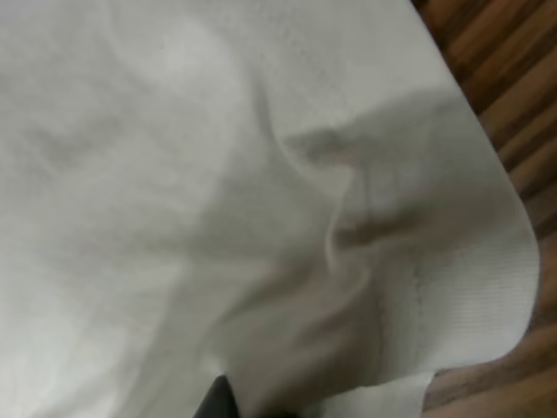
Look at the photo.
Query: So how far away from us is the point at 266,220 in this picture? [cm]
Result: about 13.3 cm
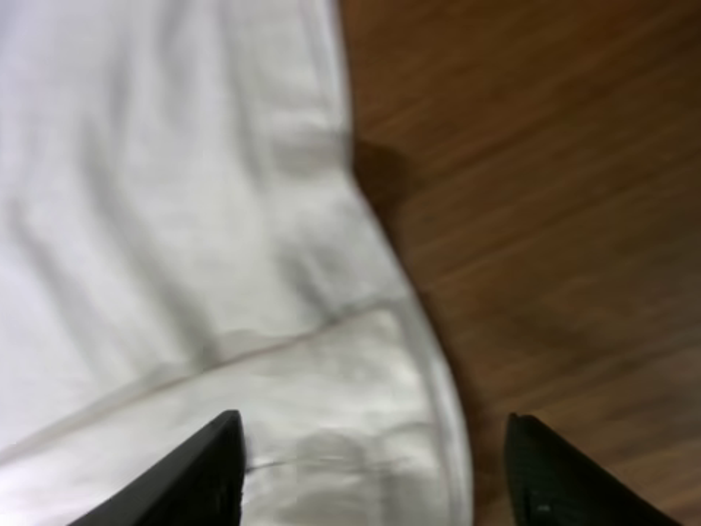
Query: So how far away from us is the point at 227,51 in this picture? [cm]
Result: about 16.8 cm
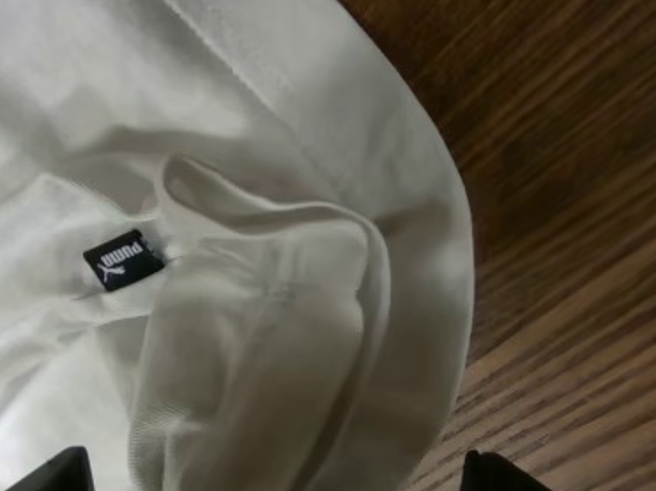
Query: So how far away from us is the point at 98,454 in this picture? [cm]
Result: about 17.7 cm
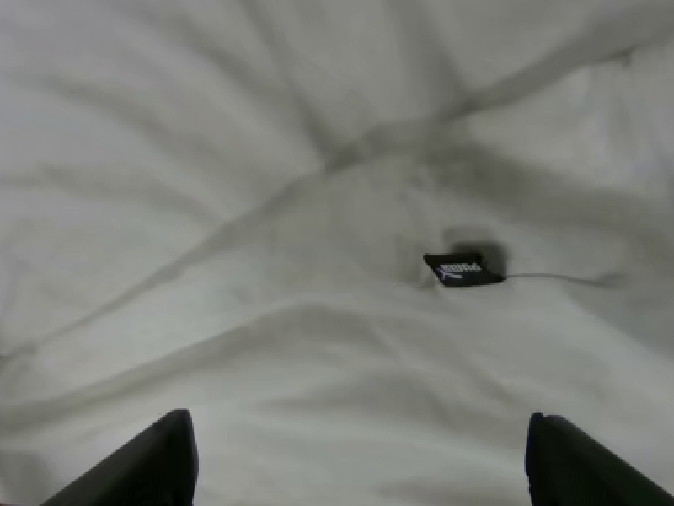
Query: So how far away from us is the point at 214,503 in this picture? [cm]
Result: about 25.5 cm
